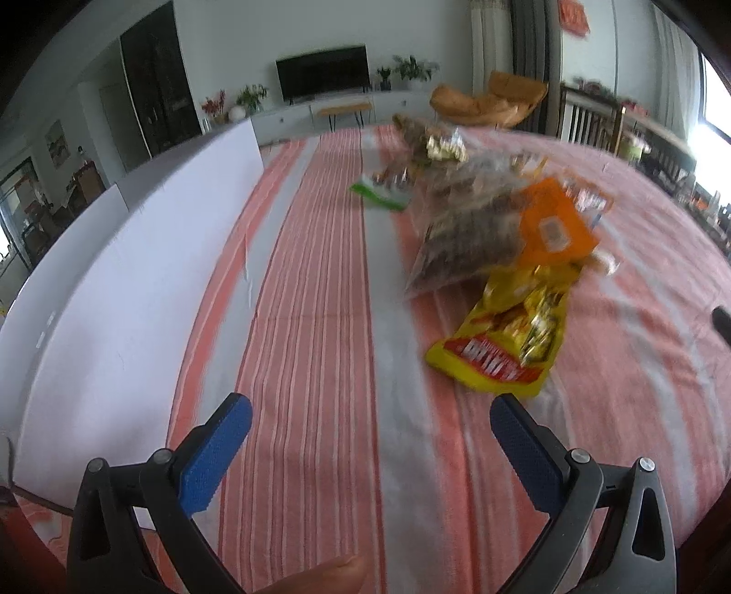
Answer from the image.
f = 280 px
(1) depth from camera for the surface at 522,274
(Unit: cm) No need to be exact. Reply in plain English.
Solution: The distance from the camera to the surface at 522,274 comes out to 15 centimetres.
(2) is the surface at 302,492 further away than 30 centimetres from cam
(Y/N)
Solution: N
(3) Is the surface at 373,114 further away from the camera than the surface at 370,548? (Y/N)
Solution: Y
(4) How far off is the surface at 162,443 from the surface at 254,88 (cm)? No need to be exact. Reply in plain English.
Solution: The straight-line distance between the surface at 254,88 and the surface at 162,443 is 312 centimetres.
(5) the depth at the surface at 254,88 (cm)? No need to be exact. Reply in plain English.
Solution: The camera is separated from the surface at 254,88 by 195 centimetres.
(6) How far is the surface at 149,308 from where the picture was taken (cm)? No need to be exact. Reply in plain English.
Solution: Relative to the camera, the surface at 149,308 sits at a depth of 14 centimetres.
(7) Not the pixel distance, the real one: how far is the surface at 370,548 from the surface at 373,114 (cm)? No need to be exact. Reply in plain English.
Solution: The surface at 370,548 and the surface at 373,114 sit about 284 centimetres from each other.
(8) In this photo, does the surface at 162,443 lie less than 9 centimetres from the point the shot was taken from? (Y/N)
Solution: N
